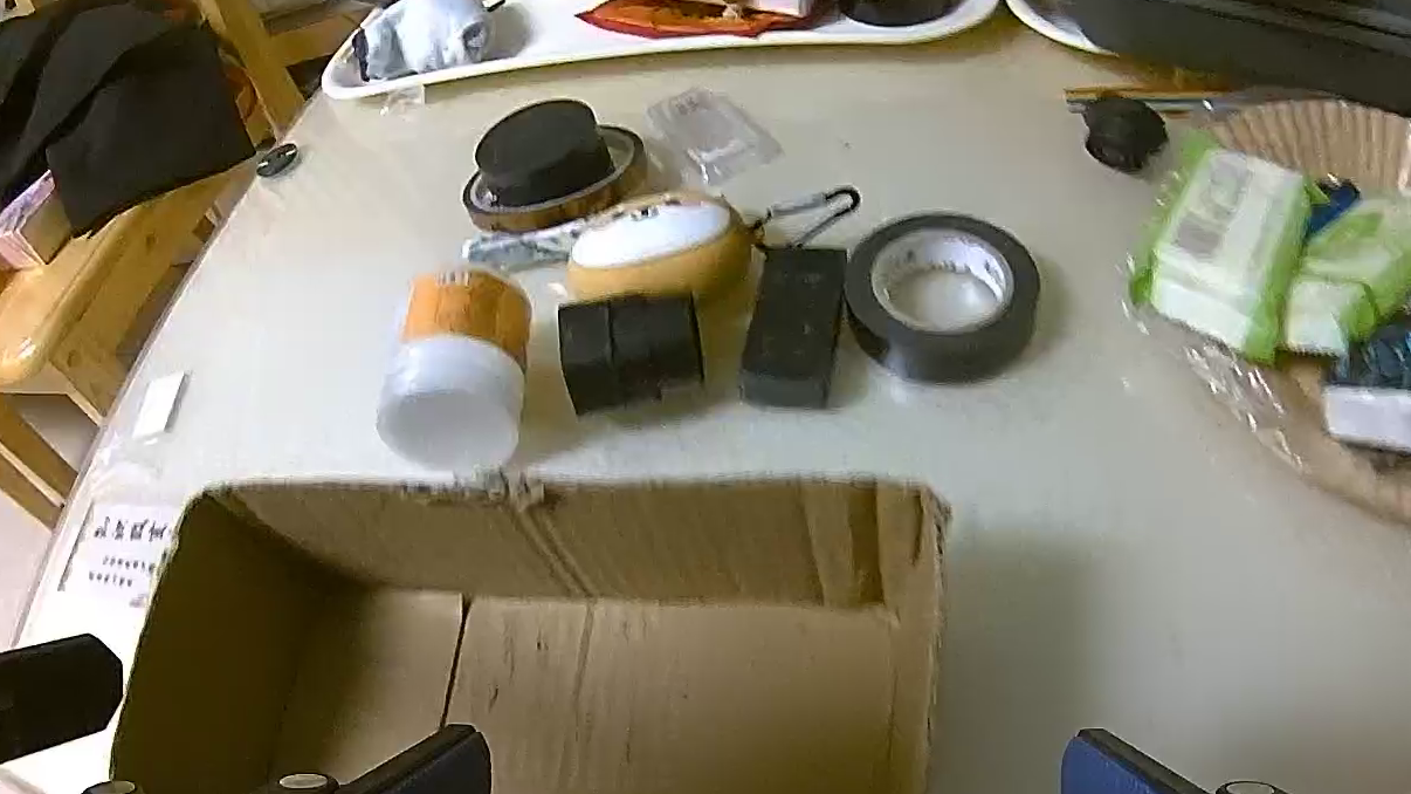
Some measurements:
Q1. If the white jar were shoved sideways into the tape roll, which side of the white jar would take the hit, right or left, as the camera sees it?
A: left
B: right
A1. B

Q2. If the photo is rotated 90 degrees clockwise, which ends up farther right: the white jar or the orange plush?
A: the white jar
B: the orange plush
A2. B

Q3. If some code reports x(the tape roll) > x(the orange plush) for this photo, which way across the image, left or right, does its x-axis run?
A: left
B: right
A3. B

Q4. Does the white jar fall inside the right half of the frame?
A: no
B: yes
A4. A

